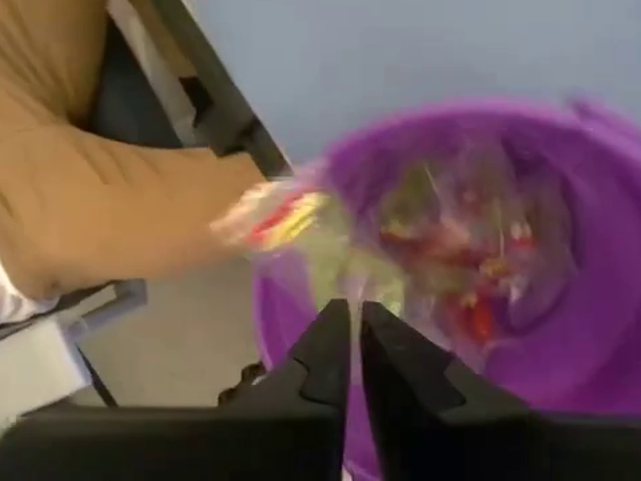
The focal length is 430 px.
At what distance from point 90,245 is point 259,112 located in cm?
41.0

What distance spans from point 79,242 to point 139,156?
140 millimetres

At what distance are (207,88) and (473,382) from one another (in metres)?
0.261

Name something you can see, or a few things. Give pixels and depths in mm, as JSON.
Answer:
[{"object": "wrapped sweet", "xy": [275, 218], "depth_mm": 128}]

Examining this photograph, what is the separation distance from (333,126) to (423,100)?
0.181 feet

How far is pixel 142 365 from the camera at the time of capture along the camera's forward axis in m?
1.359

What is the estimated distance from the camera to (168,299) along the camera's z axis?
48.16 inches

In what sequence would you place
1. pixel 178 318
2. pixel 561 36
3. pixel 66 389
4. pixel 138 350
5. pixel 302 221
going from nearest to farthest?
pixel 302 221
pixel 561 36
pixel 66 389
pixel 178 318
pixel 138 350

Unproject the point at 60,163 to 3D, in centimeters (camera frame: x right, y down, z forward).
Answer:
(-35.0, -10.4, 57.5)

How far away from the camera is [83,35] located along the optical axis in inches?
24.14

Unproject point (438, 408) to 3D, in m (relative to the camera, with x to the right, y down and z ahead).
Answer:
(0.016, 0.023, 0.059)

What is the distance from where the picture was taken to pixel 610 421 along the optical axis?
35 mm

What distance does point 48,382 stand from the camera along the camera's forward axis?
51.0cm

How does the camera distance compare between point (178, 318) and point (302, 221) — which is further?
point (178, 318)

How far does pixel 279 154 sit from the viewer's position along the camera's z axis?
276 mm

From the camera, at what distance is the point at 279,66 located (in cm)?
26.0

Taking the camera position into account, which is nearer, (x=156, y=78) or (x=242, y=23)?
(x=242, y=23)

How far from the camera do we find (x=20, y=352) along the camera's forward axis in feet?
1.681
